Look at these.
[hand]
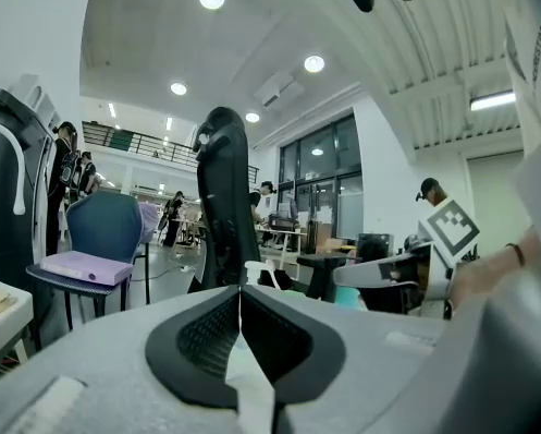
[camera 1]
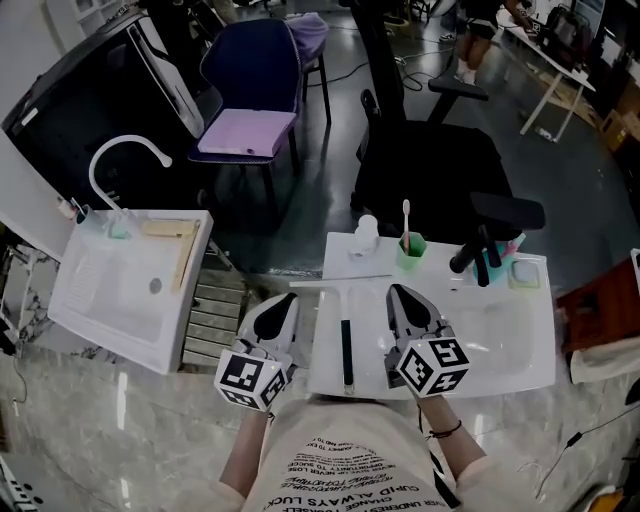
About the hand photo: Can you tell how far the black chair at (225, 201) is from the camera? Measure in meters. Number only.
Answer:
0.50
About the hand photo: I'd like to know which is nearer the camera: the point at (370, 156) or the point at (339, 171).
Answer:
point at (370, 156)
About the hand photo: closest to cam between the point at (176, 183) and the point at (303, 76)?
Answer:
point at (303, 76)
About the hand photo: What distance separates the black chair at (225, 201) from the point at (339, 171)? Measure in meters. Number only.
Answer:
5.01
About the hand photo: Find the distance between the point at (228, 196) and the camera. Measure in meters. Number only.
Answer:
0.48
